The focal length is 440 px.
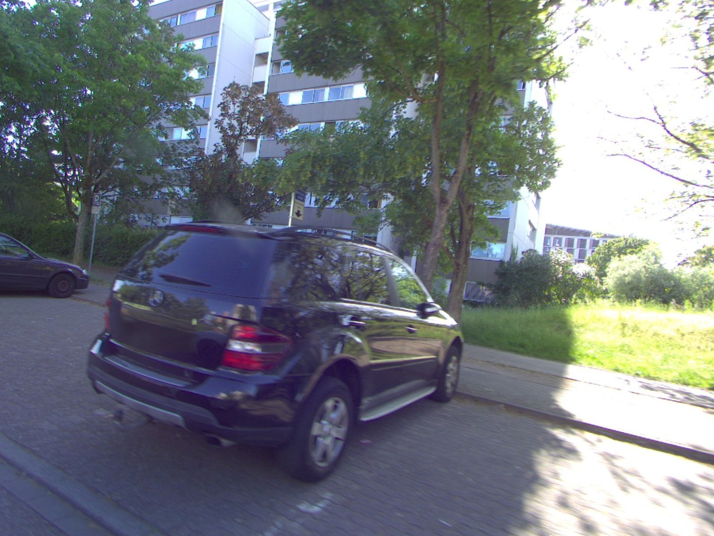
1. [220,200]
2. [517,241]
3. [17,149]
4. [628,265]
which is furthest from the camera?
[628,265]

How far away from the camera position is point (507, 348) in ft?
37.0

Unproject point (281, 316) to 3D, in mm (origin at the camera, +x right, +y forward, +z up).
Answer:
(-454, 2612, -284)

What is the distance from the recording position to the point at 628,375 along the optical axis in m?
9.87

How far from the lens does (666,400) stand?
7.47 metres

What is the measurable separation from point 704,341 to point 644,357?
3252 mm

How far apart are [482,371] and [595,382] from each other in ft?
7.63

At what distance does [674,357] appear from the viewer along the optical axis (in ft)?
36.5

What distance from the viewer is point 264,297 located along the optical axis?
258cm

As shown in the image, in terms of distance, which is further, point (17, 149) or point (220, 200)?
point (17, 149)

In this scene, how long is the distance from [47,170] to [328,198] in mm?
24865

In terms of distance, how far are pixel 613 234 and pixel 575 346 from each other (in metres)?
4.90

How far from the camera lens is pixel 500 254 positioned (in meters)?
32.1

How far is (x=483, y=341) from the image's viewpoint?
38.4 ft

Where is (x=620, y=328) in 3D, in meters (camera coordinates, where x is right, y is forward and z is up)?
(8.13, 14.07, -1.83)

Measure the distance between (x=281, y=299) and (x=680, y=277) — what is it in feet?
183

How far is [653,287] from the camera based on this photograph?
46876mm

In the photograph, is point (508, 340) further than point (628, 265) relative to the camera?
No

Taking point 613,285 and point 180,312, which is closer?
point 180,312

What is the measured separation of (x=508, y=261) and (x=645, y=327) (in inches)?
686

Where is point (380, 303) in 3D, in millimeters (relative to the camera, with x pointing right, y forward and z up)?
(198, 3800, -299)

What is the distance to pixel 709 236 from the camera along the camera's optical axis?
15.9m

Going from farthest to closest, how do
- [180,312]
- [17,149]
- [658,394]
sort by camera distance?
[17,149]
[658,394]
[180,312]
